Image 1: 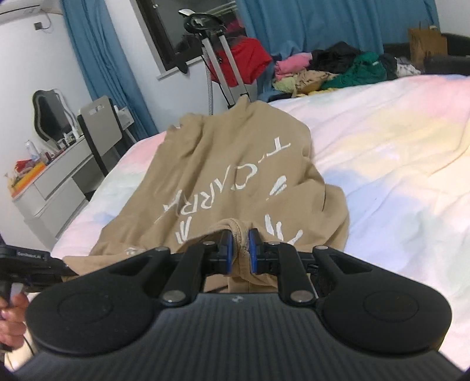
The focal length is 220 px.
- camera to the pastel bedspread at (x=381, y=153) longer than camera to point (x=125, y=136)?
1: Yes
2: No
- 2
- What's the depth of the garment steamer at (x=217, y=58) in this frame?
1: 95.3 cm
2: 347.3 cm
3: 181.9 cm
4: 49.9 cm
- 1
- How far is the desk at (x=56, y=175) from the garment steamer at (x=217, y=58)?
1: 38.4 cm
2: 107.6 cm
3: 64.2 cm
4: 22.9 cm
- 2
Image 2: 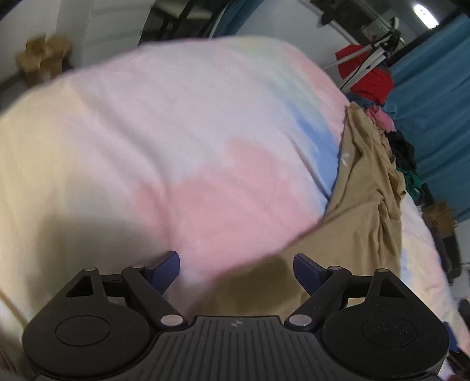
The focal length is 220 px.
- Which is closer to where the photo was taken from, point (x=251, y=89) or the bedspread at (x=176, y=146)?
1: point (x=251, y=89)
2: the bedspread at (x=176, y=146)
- 2
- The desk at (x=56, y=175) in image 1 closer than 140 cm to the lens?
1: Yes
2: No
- 1
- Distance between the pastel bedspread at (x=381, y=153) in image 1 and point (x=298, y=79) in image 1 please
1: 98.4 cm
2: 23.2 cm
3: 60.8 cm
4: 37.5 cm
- 1
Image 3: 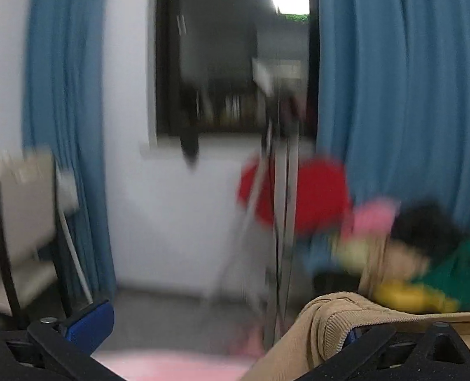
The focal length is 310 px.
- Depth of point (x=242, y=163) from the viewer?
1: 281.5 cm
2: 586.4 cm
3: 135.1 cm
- 3
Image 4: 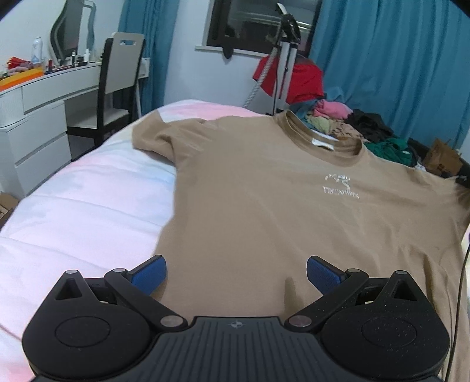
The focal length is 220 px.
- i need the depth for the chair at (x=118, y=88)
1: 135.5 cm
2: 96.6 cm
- 2
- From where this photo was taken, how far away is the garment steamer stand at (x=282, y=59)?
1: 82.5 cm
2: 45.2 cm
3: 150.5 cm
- 1
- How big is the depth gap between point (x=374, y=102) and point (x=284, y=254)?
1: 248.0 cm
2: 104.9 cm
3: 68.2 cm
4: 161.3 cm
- 2
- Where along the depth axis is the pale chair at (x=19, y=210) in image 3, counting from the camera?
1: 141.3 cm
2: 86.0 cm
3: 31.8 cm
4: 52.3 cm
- 2
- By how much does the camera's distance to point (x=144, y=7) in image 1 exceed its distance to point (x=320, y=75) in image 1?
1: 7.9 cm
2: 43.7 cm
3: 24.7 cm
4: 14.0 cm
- 3
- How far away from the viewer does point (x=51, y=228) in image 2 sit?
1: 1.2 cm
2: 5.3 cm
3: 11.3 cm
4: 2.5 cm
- 3
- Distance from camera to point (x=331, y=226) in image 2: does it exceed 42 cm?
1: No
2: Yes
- 1
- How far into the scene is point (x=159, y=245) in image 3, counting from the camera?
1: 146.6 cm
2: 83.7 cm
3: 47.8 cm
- 1
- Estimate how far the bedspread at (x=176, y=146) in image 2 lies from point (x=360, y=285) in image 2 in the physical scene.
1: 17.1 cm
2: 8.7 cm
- 1
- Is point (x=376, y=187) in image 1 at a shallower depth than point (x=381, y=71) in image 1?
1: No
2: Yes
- 2
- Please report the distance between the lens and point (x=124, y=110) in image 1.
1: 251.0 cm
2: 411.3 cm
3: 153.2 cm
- 3
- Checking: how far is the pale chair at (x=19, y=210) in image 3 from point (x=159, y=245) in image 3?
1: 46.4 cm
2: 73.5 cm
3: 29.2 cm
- 2
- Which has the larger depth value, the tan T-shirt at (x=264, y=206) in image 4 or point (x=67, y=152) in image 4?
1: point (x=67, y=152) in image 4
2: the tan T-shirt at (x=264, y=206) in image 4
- 1
